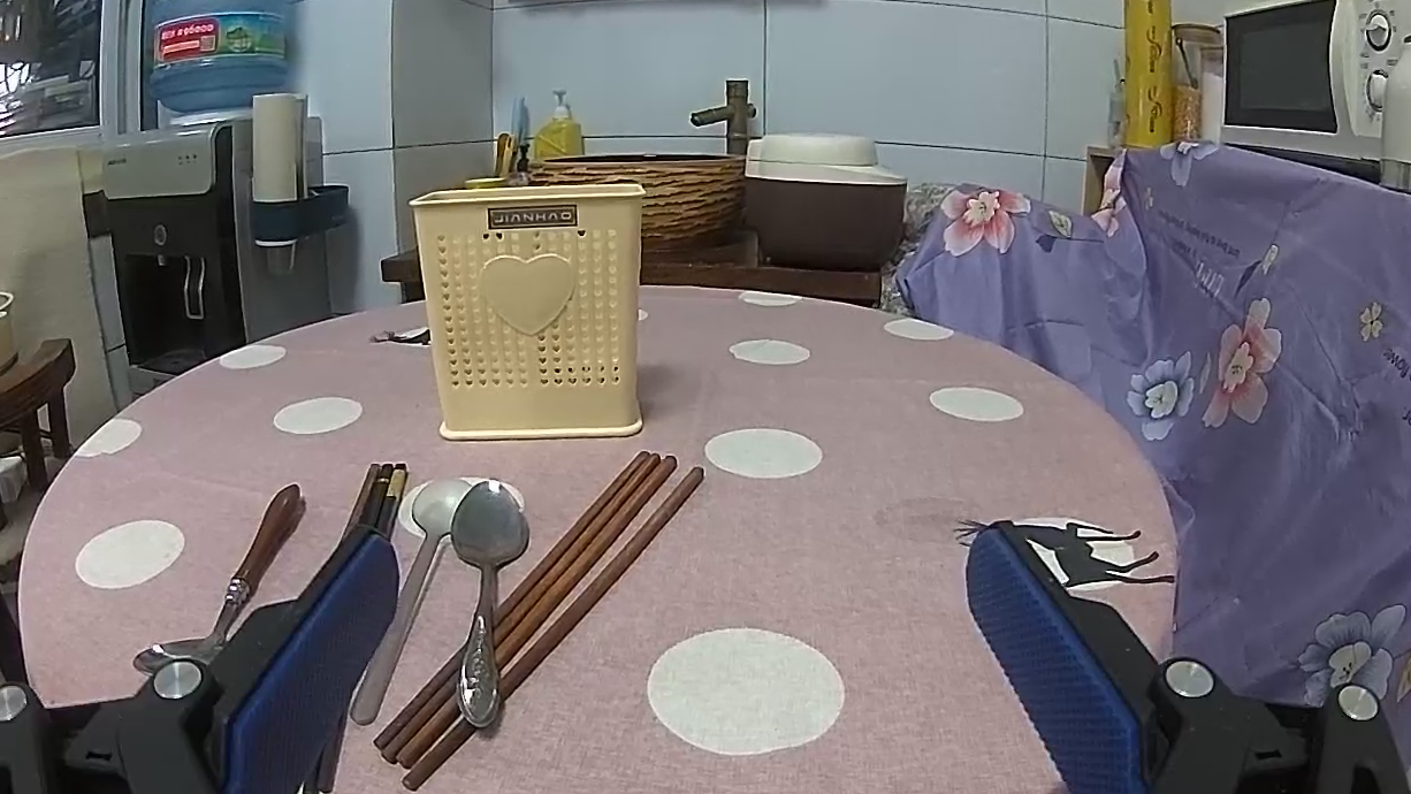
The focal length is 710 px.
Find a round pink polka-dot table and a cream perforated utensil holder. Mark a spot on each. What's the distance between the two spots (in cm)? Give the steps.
Round pink polka-dot table: at (908, 506), depth ~ 35.8 cm
Cream perforated utensil holder: at (540, 308), depth ~ 42.2 cm
Offset across the image ~ 23.3 cm
Depth offset = 42.2 - 35.8 = 6.4 cm
Distance = sqrt(offset across the image**2 + depth offset**2) = sqrt(23.3**2 + 6.4**2) = 24.2 cm
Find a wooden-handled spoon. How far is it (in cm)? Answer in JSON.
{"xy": [237, 586], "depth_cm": 25.9}
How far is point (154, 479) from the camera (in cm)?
35.6
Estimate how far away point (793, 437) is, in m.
0.448
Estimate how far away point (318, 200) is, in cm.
100.5
